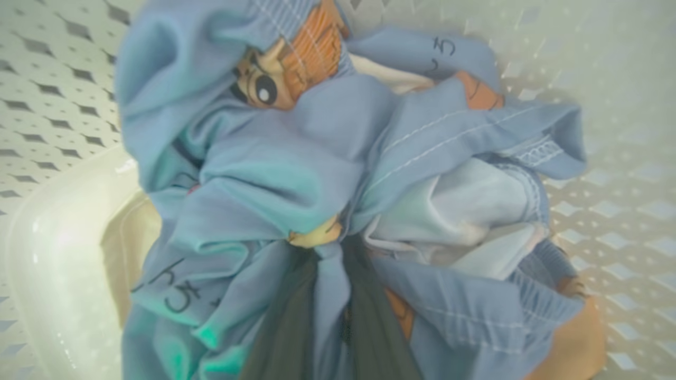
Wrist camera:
distance camera to point (x=623, y=198): 14.9 cm
camera depth of point (x=621, y=253): 15.0 cm
depth to point (x=625, y=115): 14.8 cm
